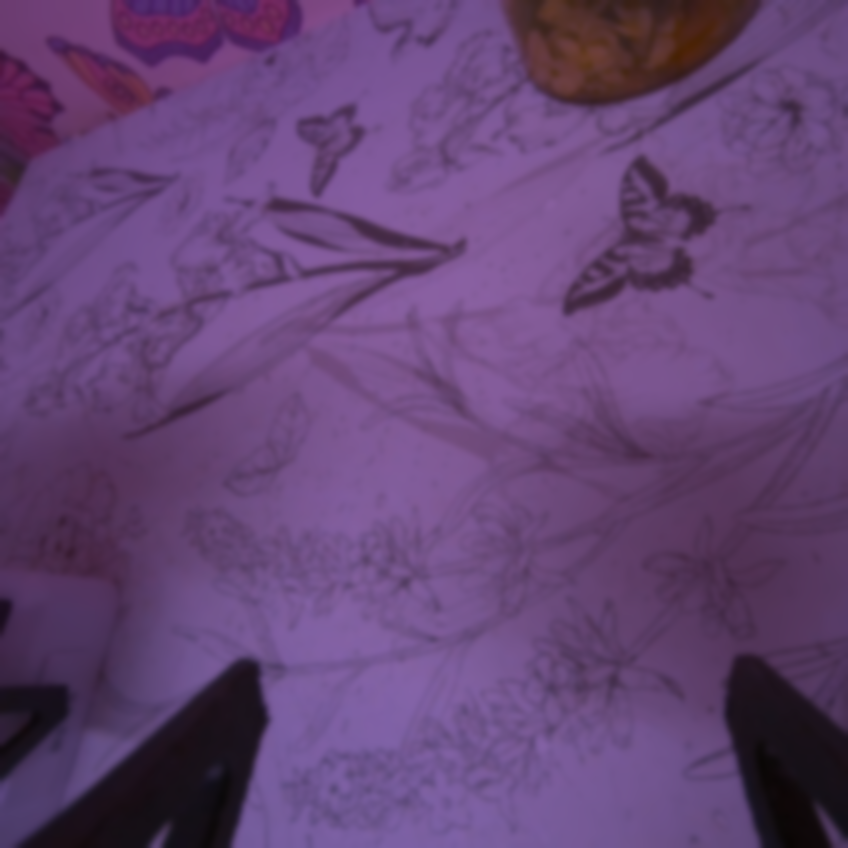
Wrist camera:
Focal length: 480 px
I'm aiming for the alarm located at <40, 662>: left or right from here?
left
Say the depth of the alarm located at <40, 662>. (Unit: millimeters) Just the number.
243
